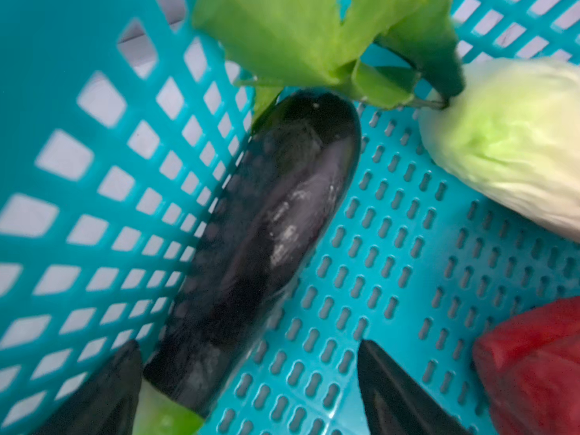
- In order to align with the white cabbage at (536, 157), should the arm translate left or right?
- right
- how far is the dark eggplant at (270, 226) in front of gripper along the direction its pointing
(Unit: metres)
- around 0.017 metres
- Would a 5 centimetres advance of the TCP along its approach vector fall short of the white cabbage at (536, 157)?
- no
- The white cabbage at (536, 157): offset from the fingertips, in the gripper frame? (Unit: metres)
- right 0.099 metres, up 0.061 metres, forward 0.026 metres
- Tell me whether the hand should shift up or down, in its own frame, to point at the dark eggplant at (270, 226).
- up
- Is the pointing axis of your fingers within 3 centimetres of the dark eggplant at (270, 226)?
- no
